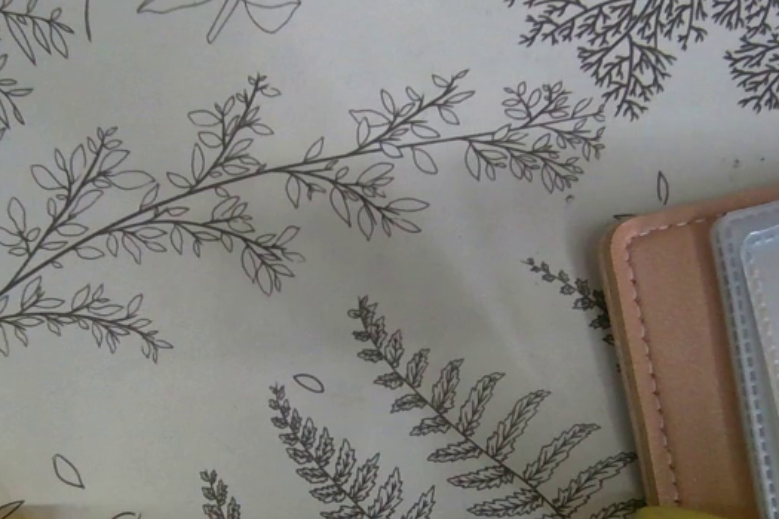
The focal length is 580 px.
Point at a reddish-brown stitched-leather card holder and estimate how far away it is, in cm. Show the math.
Location: (658, 264)
Edges: (666, 503), (701, 201)
Size in pixels = √((701 - 666)² + (503 - 201)²) = 304 px
True size ≈ 4.8 cm
Distance = focal length · true size / size in pixels = 580 · 4.8 / 304 = 9.2 cm
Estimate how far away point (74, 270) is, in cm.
9.5
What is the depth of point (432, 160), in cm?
9.4
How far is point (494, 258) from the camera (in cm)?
9.4
